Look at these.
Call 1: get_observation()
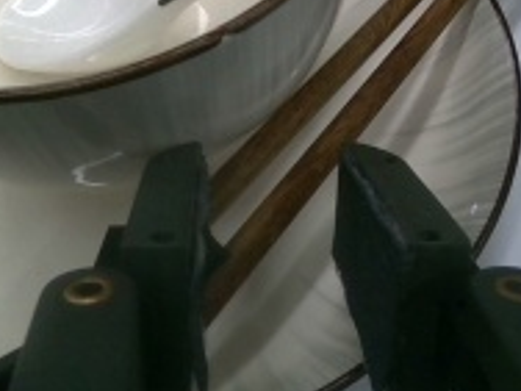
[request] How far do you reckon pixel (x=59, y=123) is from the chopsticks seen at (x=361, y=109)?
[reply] 0.062 meters
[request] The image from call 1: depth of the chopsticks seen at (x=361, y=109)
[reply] 0.124 meters
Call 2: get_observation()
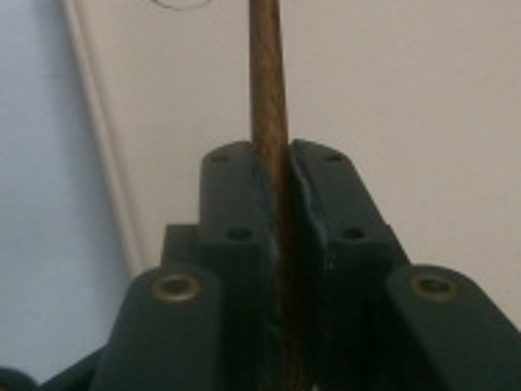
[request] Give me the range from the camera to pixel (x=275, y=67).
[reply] 0.118 meters
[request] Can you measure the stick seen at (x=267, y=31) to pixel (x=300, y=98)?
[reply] 0.083 meters
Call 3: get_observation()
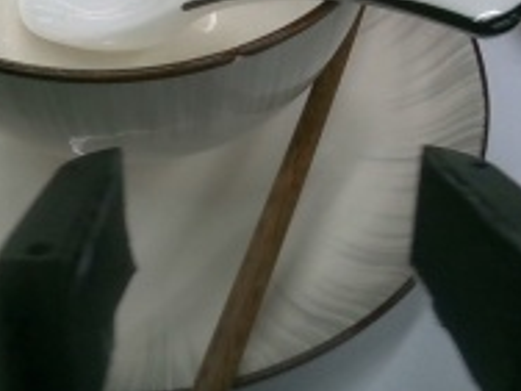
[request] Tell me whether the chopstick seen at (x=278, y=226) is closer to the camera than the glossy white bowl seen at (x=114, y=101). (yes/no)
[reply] No
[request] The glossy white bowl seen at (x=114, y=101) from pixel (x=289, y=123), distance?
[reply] 0.083 meters
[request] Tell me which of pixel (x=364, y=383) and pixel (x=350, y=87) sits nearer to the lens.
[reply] Pixel (x=364, y=383)
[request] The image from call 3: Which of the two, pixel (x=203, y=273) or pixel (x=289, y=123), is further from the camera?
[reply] Pixel (x=289, y=123)
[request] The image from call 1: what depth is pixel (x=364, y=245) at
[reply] 0.086 meters
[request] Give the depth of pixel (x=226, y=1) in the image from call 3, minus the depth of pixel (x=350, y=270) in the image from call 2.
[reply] 0.043 meters
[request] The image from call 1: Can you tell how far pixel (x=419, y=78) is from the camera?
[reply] 0.156 meters
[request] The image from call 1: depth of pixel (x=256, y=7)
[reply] 0.090 meters
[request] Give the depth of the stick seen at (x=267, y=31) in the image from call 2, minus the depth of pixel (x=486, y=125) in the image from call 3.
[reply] -0.029 meters
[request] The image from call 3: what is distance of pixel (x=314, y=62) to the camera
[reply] 0.124 meters
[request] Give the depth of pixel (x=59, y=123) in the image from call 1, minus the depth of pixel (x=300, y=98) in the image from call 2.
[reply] -0.115 meters
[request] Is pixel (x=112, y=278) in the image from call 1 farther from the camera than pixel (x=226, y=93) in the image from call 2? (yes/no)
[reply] No
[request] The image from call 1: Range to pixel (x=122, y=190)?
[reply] 0.152 meters
